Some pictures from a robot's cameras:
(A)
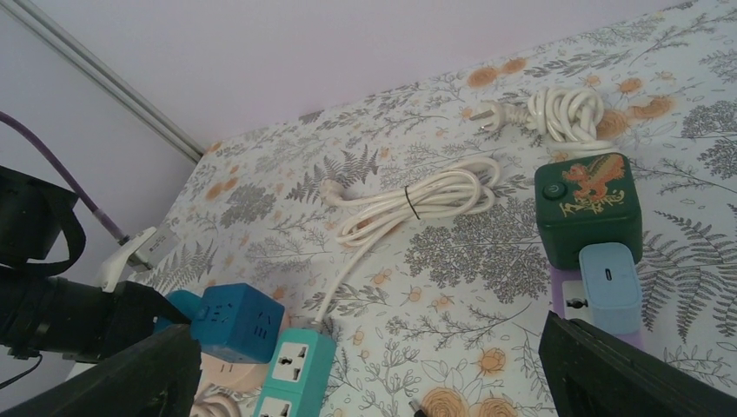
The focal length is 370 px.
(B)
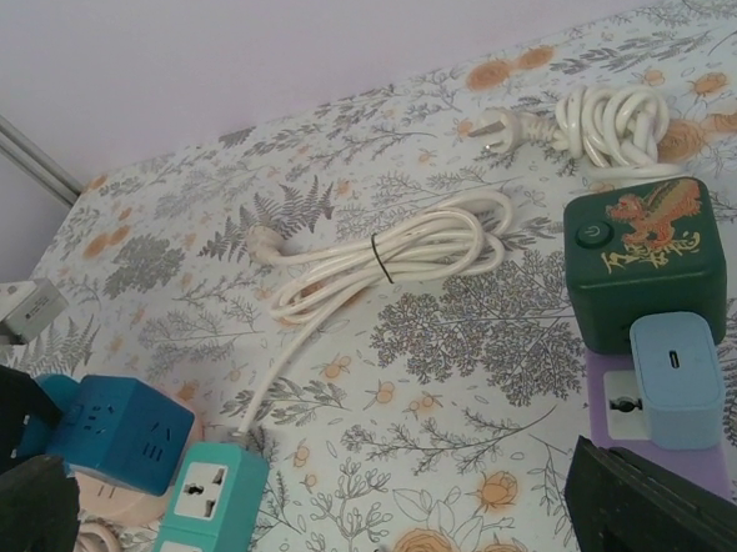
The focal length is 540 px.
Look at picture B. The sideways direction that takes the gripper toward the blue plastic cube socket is right.
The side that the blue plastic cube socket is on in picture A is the left.
